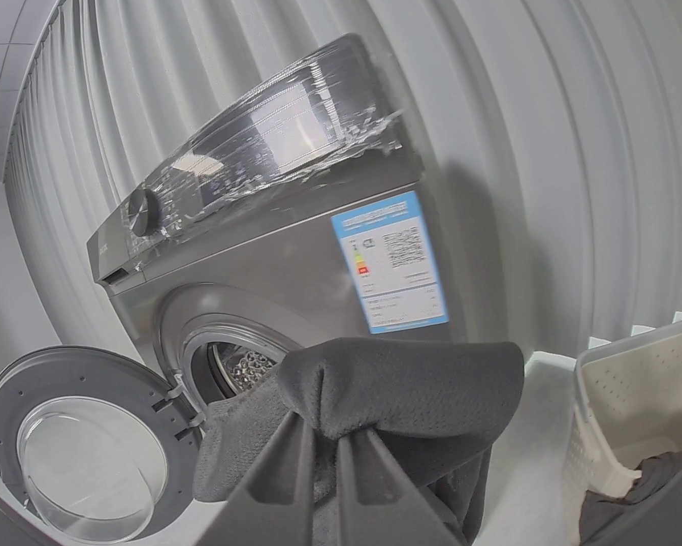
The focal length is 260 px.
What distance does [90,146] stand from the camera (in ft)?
2.993

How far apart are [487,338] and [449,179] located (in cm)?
51.2

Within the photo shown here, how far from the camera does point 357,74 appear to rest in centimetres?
15.7

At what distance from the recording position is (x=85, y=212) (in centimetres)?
111.8

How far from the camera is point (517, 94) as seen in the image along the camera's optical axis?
1.759 ft

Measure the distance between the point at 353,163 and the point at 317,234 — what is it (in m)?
0.065

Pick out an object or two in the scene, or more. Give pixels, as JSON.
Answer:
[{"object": "laundry basket", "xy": [674, 391]}]

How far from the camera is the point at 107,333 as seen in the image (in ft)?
4.937

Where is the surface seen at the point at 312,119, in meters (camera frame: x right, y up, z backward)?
(-0.020, 0.113, -0.176)

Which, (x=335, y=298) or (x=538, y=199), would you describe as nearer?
(x=335, y=298)

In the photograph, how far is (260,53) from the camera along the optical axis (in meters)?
0.647

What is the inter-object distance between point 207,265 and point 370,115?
22.4 cm

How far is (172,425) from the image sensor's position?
40.5cm

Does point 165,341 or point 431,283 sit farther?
point 165,341

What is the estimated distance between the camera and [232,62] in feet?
2.174

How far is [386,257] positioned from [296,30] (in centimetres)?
82.3

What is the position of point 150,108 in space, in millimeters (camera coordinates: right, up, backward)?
(-741, 650, -769)

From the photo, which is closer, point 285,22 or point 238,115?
point 238,115
